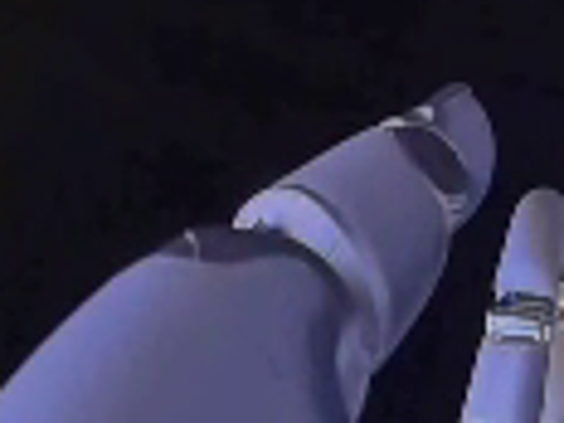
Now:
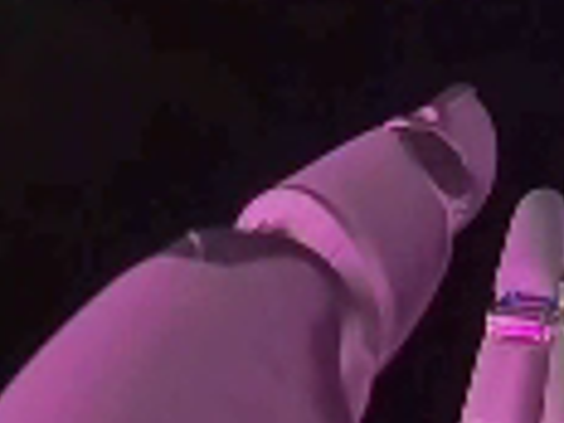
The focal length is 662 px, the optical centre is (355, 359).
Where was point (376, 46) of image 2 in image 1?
[381, 84]
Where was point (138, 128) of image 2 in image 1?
[140, 165]
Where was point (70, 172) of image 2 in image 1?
[71, 208]
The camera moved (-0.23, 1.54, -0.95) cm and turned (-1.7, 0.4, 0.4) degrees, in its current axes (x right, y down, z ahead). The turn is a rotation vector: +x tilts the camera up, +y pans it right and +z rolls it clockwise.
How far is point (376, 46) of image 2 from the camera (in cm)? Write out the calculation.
Same point in image 1: (381, 84)
Lens distortion: too large to triangulate
Depth by eye: about 68.3 cm
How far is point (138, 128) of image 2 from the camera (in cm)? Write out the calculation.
Same point in image 1: (140, 165)
Lens distortion: too large to triangulate
Depth by eye: about 70.8 cm
